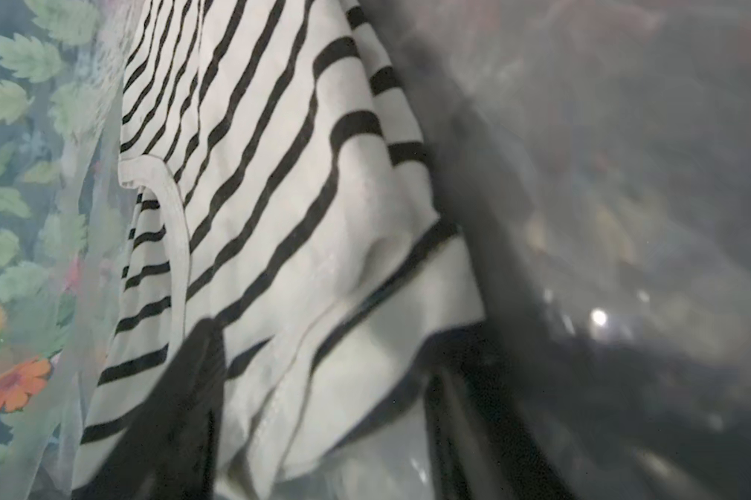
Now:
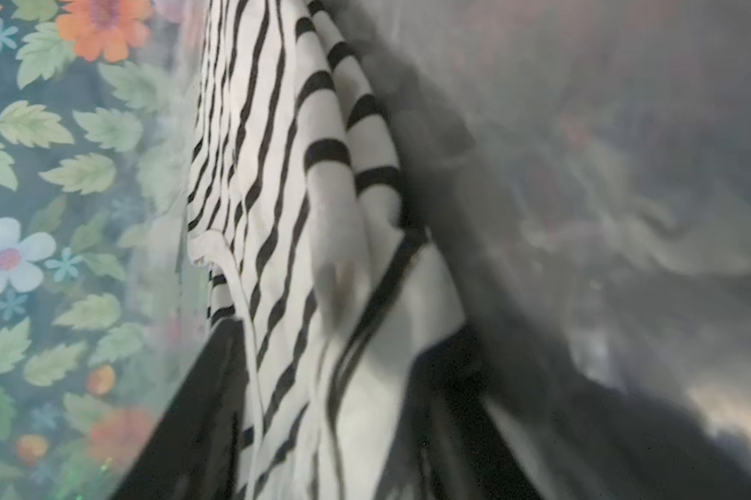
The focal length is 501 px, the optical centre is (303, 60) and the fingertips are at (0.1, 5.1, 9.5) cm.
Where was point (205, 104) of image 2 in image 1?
[155, 25]
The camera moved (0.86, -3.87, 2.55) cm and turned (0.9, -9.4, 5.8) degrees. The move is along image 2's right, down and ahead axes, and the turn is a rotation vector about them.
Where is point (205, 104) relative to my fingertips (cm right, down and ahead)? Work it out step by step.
Match in image 1: (155, 25)
Lens distortion: small, but non-square pixels can throw off triangulation
Depth by eye ≈ 20.8 cm
Right of the camera = (x - centre x) * depth / focal length = (205 - 303) * 20.8 / 501 = -4.1 cm
Down from the camera = (y - centre y) * depth / focal length = (104 - 60) * 20.8 / 501 = 1.8 cm
From the fingertips = (right, down, depth) - fingertips = (-4.1, 1.8, 20.8) - (0.1, 5.1, 9.5) = (-4.2, -3.3, 11.3) cm
Would the fingertips close on that exact spot? no
